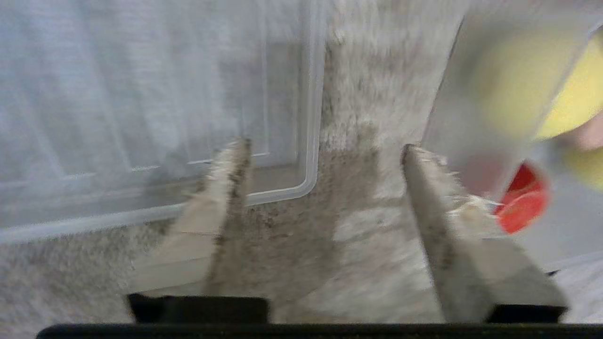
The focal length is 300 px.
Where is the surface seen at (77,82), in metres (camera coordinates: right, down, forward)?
(-0.108, -0.043, 0.145)

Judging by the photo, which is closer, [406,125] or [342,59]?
[342,59]

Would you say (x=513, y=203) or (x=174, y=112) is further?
(x=513, y=203)

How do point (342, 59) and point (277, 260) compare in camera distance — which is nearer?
point (342, 59)

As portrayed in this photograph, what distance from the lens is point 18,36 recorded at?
130 mm

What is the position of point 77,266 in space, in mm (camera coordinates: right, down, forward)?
(-149, 63, 200)

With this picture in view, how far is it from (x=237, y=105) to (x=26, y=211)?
0.13 m

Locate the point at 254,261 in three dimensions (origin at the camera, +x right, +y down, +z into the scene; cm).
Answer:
(-3.9, 7.2, 24.4)

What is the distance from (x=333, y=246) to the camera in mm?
262

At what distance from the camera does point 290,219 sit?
231 mm

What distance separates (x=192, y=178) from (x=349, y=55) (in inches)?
4.74

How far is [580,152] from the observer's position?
0.761 feet

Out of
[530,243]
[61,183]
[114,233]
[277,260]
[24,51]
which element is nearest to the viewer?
[24,51]

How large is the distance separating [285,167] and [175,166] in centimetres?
6.9

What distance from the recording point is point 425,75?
19.6 centimetres

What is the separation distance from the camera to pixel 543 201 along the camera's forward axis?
221mm

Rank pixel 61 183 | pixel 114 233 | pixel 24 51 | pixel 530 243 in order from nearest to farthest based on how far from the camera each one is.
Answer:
pixel 24 51
pixel 61 183
pixel 114 233
pixel 530 243

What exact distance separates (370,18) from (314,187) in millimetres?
113

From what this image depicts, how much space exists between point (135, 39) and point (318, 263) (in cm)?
21.2

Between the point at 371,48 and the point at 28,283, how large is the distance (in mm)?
261

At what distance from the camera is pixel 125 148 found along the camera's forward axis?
0.17 meters

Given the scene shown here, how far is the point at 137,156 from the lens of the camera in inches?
6.78

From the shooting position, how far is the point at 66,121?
0.500ft
